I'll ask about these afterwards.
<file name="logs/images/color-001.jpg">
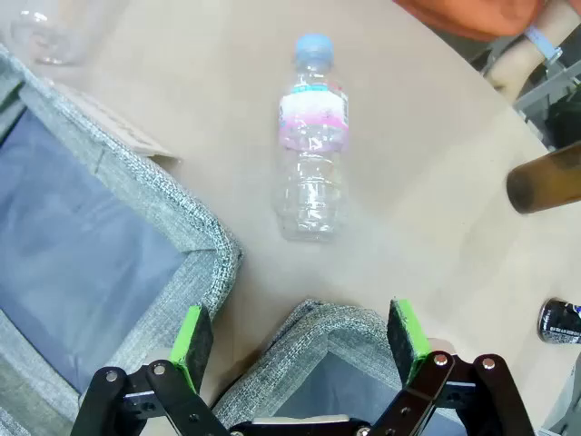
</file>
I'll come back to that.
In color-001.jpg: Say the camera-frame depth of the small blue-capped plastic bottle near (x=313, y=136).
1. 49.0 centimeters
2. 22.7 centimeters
2
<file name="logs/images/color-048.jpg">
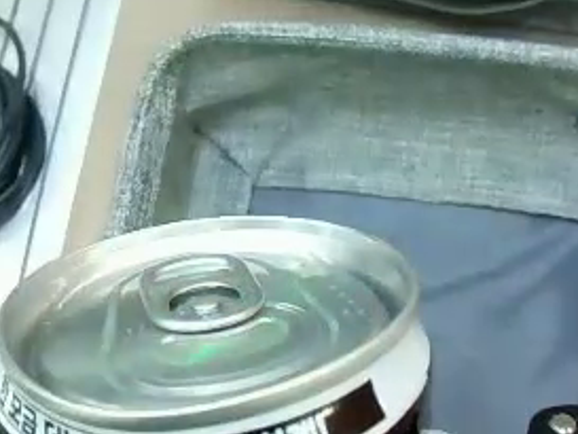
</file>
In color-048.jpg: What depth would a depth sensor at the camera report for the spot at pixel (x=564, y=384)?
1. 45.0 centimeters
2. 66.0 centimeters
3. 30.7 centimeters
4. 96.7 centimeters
3
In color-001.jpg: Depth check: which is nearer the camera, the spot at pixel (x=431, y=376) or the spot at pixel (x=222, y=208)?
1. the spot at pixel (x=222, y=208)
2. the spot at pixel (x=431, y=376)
2
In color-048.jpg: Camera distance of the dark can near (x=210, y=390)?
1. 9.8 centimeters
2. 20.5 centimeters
1
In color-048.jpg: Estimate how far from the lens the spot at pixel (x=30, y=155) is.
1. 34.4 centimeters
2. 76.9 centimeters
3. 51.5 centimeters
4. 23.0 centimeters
3
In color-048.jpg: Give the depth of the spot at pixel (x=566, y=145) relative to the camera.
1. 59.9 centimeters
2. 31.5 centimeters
2
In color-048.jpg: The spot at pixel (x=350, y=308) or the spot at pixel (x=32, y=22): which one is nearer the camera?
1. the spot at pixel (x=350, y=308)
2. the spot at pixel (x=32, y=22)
1
